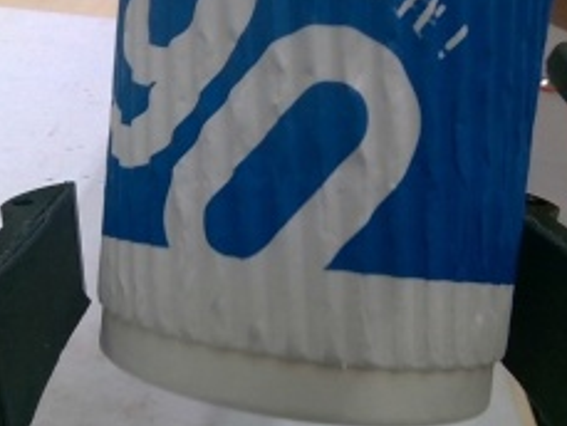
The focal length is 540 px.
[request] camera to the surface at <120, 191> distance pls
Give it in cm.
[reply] Looks like 7.6 cm.
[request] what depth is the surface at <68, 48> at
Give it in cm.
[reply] Approximately 40.2 cm.
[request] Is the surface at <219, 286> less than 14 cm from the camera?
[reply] Yes.
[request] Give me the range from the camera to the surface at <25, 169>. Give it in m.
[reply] That's 0.285 m.
